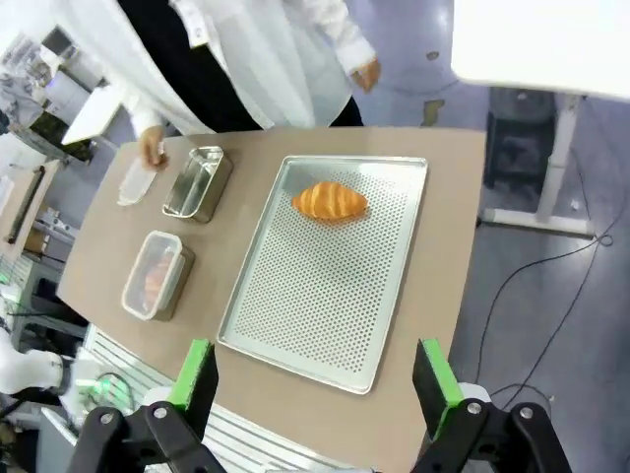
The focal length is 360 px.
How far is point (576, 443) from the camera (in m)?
0.908
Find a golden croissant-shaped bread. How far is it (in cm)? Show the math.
Location: (329, 201)
Endpoints: (329, 182), (329, 219)
Size in the image = 219 - 182 = 37 px
Real size ≈ 6.4 cm
Depth = focal length × real size / size in the image = 360 × 6.4 / 37 = 62.3 cm
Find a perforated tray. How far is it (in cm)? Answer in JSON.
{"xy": [311, 305], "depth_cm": 59.7}
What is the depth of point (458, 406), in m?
0.090
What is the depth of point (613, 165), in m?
1.199
